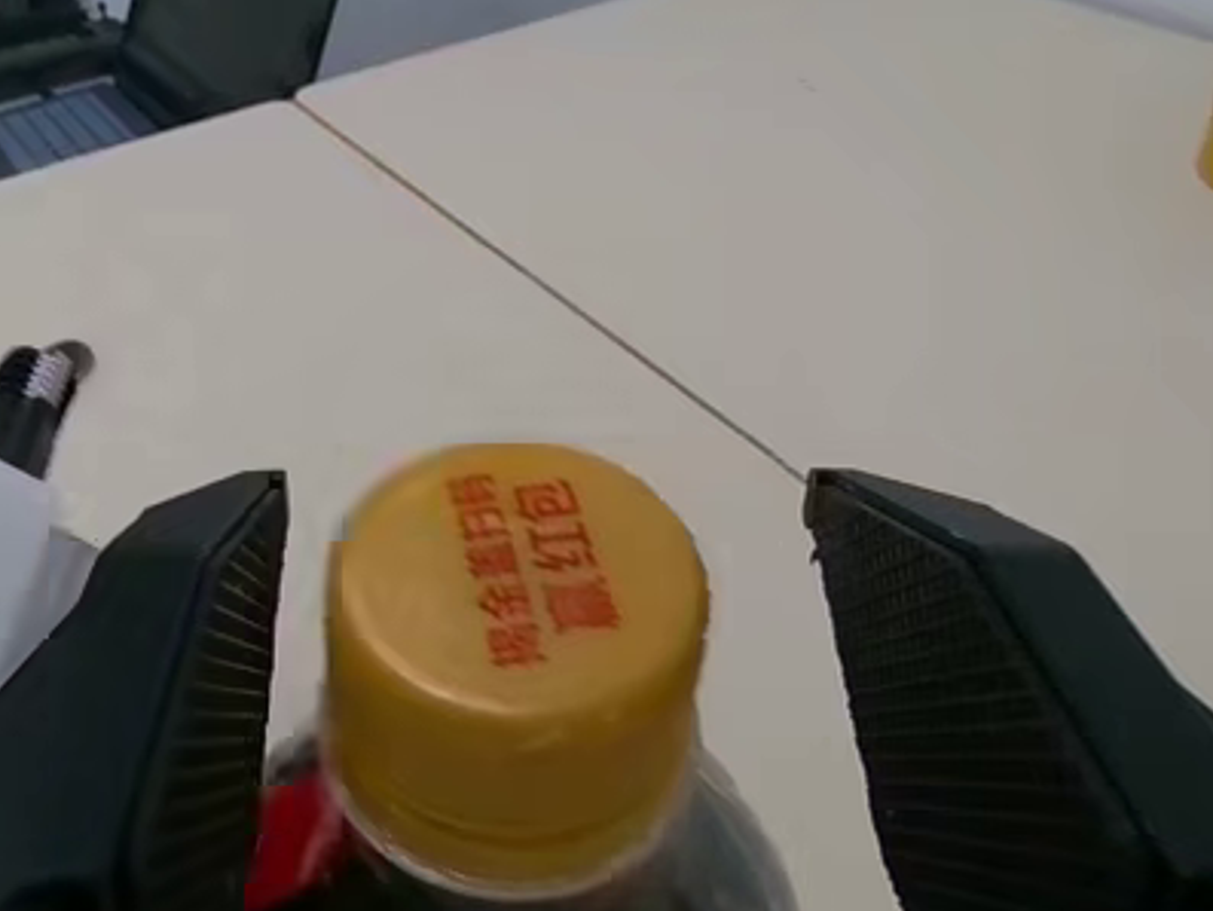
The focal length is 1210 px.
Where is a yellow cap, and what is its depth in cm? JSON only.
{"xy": [517, 606], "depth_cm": 8.1}
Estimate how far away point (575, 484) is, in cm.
9.0
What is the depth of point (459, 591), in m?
0.08
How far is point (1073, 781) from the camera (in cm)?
6.4
